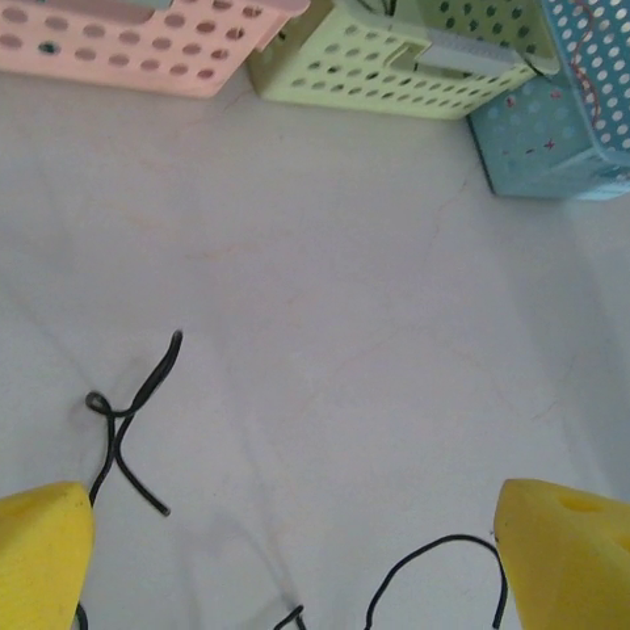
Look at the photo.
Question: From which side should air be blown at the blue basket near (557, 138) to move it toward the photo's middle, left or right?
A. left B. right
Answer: B

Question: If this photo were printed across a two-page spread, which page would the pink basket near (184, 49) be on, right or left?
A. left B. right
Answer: A

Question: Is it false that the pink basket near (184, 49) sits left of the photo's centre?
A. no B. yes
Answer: A

